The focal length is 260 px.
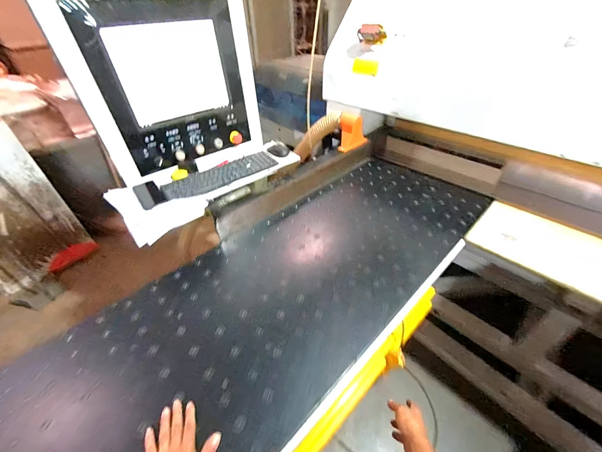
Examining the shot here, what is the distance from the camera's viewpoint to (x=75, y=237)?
6.801 feet

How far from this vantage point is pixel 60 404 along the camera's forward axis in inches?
23.09

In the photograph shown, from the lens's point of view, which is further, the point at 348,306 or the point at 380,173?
the point at 380,173

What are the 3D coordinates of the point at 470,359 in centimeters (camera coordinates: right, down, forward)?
(98.9, 77.9, 154.1)

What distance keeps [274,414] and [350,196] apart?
0.822 meters

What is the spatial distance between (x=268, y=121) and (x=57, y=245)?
1860mm

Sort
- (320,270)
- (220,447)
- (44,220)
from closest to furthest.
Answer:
1. (220,447)
2. (320,270)
3. (44,220)

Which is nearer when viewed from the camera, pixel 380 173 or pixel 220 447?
pixel 220 447

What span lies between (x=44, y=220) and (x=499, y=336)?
3.046 metres

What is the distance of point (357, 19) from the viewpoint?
3.851 feet

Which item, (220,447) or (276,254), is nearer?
(220,447)

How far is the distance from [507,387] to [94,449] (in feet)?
5.716

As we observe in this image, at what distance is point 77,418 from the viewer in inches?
22.35

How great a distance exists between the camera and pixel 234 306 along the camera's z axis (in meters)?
0.751

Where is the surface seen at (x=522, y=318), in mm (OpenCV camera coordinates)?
(1096, 456, 1304)

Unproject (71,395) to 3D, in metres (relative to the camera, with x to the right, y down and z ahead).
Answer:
(-0.521, 0.386, 0.600)

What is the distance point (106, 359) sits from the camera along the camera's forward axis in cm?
65.8

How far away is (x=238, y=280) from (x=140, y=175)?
0.551 metres

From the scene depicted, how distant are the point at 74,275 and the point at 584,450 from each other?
121.62 inches

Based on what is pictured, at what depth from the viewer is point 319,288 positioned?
0.791 metres

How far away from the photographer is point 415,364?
1.719 m

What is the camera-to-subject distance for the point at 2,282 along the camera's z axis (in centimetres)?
183.9

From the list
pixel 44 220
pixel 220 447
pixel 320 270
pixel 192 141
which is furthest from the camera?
pixel 44 220
